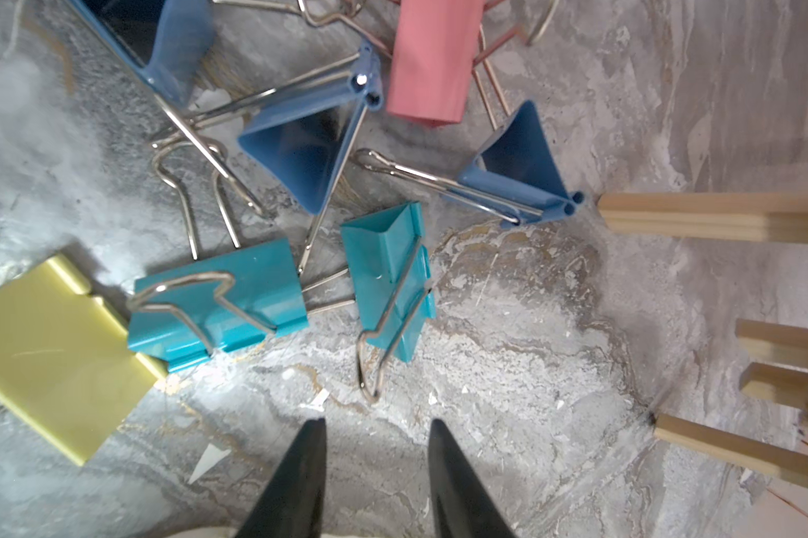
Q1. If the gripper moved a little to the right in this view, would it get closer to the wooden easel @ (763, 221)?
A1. yes

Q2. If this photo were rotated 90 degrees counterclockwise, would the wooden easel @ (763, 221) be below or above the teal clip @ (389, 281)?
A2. above

